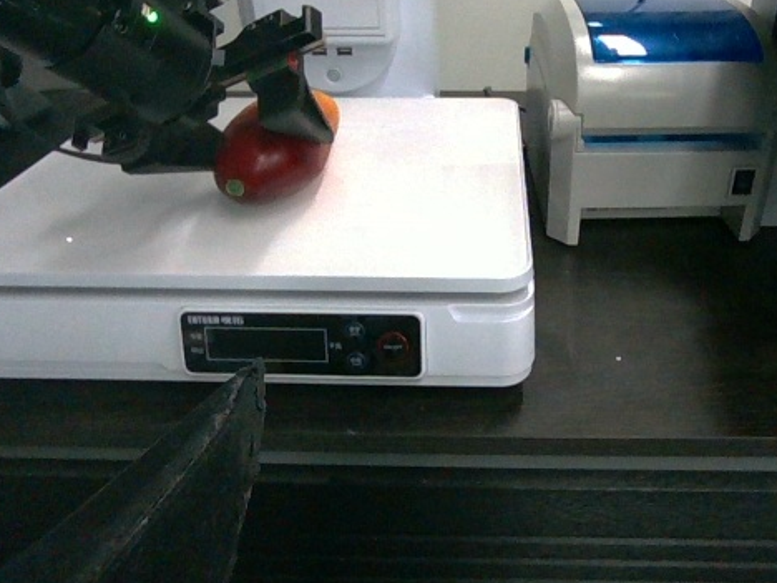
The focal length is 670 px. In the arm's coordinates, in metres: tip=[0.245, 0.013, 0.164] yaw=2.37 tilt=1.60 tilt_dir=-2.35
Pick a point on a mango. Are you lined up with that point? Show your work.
Mango: pixel (271, 161)
Going straight down, the gripper lands: below the image
Error right in the image: about -0.117 m
Error up in the image: about 0.255 m
Image right, in the arm's axes = (cos(yaw), sin(yaw)) = (cos(2.37), sin(2.37)) = (-0.717, 0.697)
Image up, in the arm's axes = (-sin(yaw), cos(yaw)) = (-0.697, -0.717)
Move = error right * image right + error up * image up = -0.117 * (-0.717, 0.697) + 0.255 * (-0.697, -0.717) = (-0.094, -0.264) m
Target = tip + move = (0.245, 0.013) + (-0.094, -0.264) = (0.151, -0.251) m
Length of the move = sqrt((-0.094)^2 + (-0.264)^2) = 0.280 m
Lined up (within 0.02 m)? 0.280 >= 0.02, so no
